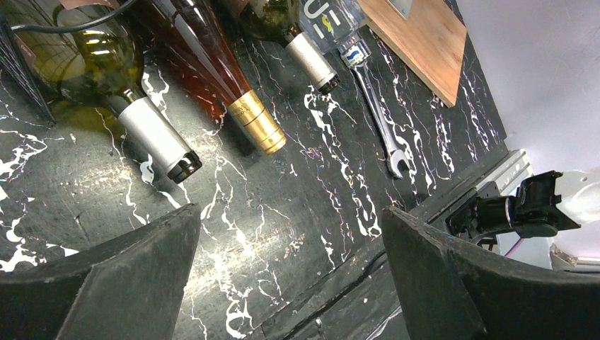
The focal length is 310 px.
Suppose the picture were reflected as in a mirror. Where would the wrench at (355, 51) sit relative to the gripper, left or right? left
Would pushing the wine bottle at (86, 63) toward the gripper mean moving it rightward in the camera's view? yes
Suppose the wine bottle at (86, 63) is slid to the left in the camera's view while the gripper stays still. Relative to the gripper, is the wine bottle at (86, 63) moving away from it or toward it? away from it
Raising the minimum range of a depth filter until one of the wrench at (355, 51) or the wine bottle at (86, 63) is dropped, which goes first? the wine bottle
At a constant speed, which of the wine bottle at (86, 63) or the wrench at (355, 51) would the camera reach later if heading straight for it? the wrench
